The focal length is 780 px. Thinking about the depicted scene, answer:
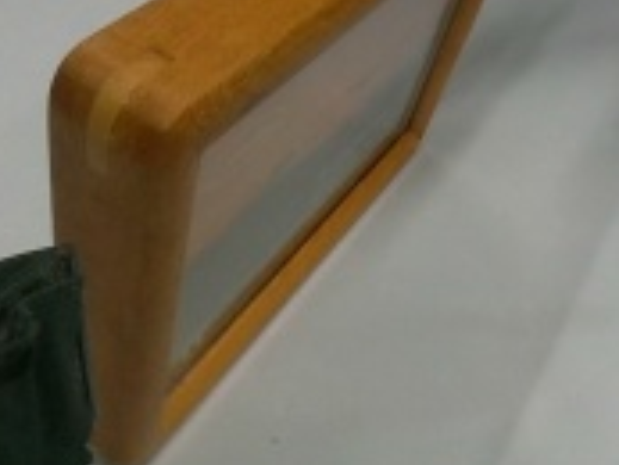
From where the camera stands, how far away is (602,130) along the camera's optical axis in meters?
0.312

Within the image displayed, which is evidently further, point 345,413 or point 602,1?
point 602,1

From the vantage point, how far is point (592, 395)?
215 millimetres

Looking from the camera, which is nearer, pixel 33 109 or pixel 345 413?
pixel 345 413

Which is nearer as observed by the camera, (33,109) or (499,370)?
(499,370)

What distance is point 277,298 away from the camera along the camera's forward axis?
23.7cm

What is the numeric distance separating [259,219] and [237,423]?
58 mm

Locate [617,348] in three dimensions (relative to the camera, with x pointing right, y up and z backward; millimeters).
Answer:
(94, -36, -228)

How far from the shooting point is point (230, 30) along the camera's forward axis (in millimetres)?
145

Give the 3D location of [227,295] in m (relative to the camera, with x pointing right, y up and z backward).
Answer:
(-0.020, -0.016, -0.202)

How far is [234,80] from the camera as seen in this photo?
13.9 cm

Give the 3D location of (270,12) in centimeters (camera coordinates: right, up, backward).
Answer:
(-0.7, 4.2, -15.0)

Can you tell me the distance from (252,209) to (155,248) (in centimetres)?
4.5

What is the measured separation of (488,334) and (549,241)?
0.165 feet

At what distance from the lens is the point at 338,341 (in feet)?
0.760

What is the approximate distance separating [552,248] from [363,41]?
0.116 metres

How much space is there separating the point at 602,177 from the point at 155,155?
8.21 inches

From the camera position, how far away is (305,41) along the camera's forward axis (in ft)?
0.494

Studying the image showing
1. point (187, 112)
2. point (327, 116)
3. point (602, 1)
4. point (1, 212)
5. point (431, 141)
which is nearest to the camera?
point (187, 112)

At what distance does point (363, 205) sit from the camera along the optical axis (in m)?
0.270

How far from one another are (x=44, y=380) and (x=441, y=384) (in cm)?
15.5

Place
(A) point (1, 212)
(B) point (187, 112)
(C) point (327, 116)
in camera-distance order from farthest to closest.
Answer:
(A) point (1, 212)
(C) point (327, 116)
(B) point (187, 112)

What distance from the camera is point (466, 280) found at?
249mm
